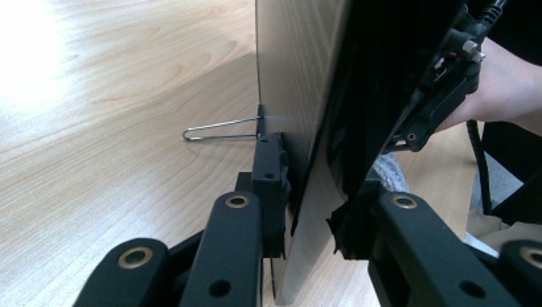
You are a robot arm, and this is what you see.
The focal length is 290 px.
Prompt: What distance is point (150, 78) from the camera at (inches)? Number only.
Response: 11

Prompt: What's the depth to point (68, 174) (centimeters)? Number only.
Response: 21

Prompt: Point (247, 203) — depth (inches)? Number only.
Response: 3

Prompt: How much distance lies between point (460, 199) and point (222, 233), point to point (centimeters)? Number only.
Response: 36

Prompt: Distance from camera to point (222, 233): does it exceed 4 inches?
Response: no

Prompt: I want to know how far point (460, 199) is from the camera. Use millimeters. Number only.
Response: 335

